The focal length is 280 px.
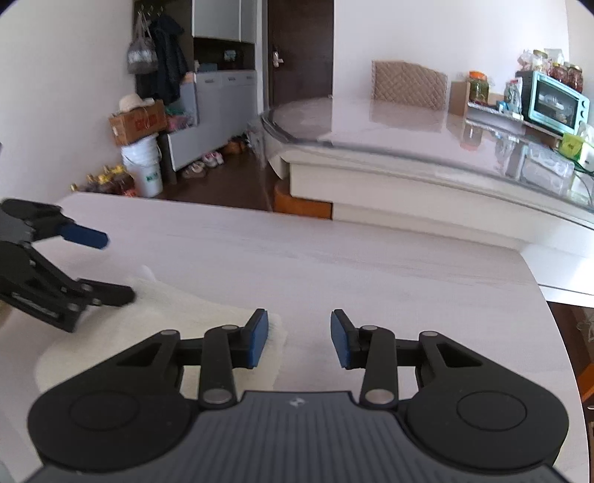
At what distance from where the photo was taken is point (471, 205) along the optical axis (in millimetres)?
246

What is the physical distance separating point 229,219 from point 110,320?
0.188 meters

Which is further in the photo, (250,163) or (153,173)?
(250,163)

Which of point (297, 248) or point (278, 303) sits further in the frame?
point (297, 248)

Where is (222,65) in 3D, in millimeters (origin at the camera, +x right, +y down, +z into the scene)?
(-873, -2175, 2616)

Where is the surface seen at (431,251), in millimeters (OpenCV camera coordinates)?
(141, 0, 268)

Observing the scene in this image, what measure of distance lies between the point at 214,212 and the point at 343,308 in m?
0.220

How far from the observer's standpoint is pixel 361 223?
31.6 centimetres

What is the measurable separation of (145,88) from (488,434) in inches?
102.10

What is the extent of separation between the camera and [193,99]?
6.625 ft

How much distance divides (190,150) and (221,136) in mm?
520

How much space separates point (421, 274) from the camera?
24.1cm

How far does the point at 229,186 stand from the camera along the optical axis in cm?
207.2

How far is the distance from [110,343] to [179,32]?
8.577 ft

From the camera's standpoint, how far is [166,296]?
0.201m

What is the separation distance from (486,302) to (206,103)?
2.645m

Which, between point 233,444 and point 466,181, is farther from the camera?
point 466,181

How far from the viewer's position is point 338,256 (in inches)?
10.46

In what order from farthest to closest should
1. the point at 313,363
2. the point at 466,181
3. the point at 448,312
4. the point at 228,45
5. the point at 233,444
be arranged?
1. the point at 228,45
2. the point at 466,181
3. the point at 448,312
4. the point at 313,363
5. the point at 233,444

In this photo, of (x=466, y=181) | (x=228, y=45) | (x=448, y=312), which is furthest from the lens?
(x=228, y=45)

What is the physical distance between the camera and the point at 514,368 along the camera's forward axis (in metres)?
0.144

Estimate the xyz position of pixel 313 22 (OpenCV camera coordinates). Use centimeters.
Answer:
(18.6, -271.5, 244.3)

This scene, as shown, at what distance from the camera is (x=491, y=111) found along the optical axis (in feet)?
3.428
